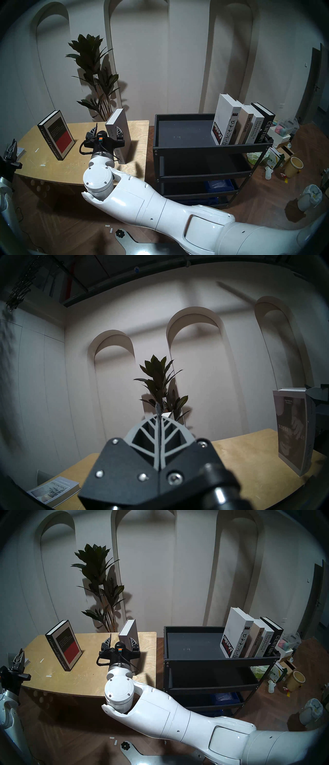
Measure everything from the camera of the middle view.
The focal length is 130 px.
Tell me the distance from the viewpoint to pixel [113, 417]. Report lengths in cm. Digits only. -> 193.0
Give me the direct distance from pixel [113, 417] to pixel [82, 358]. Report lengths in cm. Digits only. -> 105.2
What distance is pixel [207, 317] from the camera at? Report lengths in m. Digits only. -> 1.804
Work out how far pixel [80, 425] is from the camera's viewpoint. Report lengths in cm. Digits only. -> 180.7
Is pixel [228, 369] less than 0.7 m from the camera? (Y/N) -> N
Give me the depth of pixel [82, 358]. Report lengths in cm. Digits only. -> 187.3
